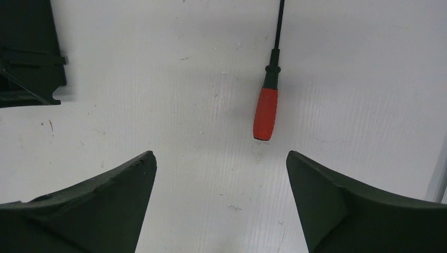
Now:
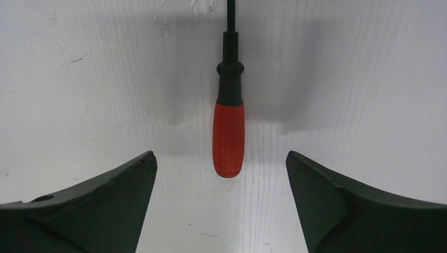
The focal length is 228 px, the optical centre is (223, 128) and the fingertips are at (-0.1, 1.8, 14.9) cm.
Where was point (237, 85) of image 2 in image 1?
[276, 79]
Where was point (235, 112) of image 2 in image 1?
[273, 93]
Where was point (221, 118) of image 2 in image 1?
[263, 96]
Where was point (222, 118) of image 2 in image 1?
[264, 96]
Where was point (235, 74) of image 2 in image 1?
[275, 72]
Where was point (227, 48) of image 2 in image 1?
[273, 57]
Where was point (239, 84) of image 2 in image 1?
[276, 78]
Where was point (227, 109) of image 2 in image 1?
[268, 90]
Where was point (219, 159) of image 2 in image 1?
[257, 124]
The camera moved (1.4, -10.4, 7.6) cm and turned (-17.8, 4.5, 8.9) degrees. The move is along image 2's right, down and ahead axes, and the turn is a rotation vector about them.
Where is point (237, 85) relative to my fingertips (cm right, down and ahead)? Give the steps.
In image 1: (276, 79)
Lens distortion: small
Corrected for the turn = (276, 79) rotated by (17.8, -4.5, -8.9) degrees = (248, -9)
Shift in y = -9 − 85 = -94 px
Pixels from centre = -9 − 128 = -137 px
Depth = (focal length × move down − pixels from centre × move ahead) / shift = (228 × (-10.4) − (-137) × 7.6) / (-94) = (-2371.2 − (-1041.2)) / (-94) = -1330 / (-94) = 14.1 cm
Right of the camera = (x − centre x) × depth / focal length = (237 − 223) × 14.1 / 228 = 0.9 cm
Down from the camera = (y − centre y) × depth / focal length = (85 − 128) × 14.1 / 228 = -2.7 cm
Offset = (right, down, depth) − fingertips = (0.9, -2.7, 14.1) − (-0.1, 1.8, 14.9) = (1.0, -4.5, -0.8) cm
Between the fingers? no
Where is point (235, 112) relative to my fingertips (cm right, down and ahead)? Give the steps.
In image 1: (273, 93)
Lens distortion: small
Corrected for the turn = (273, 93) rotated by (17.8, -4.5, -8.9) degrees = (246, 9)
Shift in y = 9 − 112 = -103 px
Pixels from centre = 9 − 128 = -119 px
Depth = (focal length × move down − pixels from centre × move ahead) / shift = (228 × (-10.4) − (-119) × 7.6) / (-103) = (-2371.2 − (-904.4)) / (-103) = -1466.8 / (-103) = 14.2 cm
Right of the camera = (x − centre x) × depth / focal length = (235 − 223) × 14.2 / 228 = 0.7 cm
Down from the camera = (y − centre y) × depth / focal length = (112 − 128) × 14.2 / 228 = -1.0 cm
Offset = (right, down, depth) − fingertips = (0.7, -1.0, 14.2) − (-0.1, 1.8, 14.9) = (0.8, -2.8, -0.7) cm
Between the fingers? no
